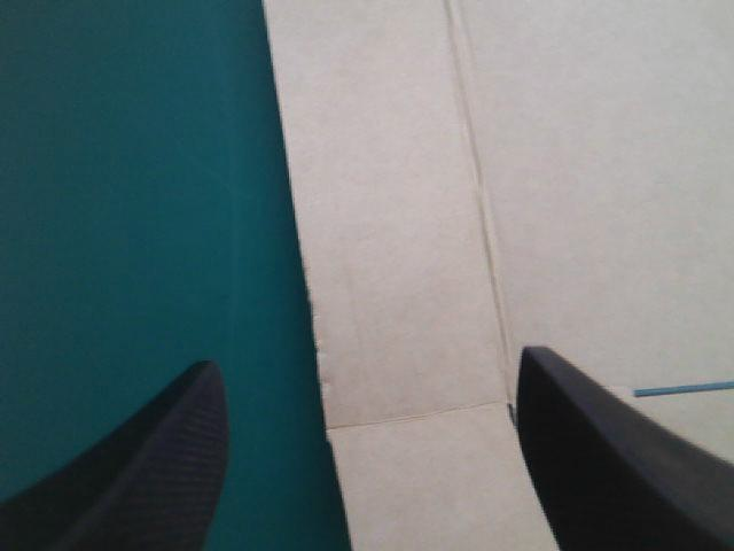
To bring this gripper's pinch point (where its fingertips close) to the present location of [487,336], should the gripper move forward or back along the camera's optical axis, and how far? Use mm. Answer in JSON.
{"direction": "forward", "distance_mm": 183}

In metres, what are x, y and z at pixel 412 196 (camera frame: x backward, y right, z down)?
(-0.317, 0.028, -0.028)

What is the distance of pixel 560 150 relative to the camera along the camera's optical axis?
30.4cm

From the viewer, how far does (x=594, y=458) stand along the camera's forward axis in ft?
0.274

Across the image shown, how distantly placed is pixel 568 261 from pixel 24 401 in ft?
1.098

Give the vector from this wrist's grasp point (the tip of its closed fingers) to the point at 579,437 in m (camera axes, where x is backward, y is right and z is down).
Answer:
(0.032, 0.032, -0.002)

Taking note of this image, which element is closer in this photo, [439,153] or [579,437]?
[579,437]

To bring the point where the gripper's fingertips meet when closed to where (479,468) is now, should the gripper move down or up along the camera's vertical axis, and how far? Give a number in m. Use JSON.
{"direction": "down", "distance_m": 0.084}

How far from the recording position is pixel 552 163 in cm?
30.5

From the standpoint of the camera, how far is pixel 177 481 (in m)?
0.094

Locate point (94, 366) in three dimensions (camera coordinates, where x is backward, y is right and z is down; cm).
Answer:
(-34.8, -16.3, 7.3)

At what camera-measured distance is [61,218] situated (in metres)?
0.360

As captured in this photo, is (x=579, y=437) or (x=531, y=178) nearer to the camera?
(x=579, y=437)

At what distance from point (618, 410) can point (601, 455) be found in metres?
0.011

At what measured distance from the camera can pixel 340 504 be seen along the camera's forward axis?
31.3cm

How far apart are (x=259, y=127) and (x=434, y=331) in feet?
0.516

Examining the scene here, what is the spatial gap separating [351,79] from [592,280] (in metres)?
0.174

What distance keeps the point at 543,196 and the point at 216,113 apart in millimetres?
197

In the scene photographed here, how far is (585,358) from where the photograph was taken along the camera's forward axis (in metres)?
0.294

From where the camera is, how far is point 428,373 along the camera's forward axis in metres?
0.308

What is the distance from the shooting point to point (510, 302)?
0.303 m

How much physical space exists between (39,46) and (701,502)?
1.401ft

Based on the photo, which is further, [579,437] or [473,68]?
[473,68]

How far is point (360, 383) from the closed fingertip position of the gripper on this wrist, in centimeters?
20.0

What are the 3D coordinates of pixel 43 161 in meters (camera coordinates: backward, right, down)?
(-0.366, -0.204, -0.055)
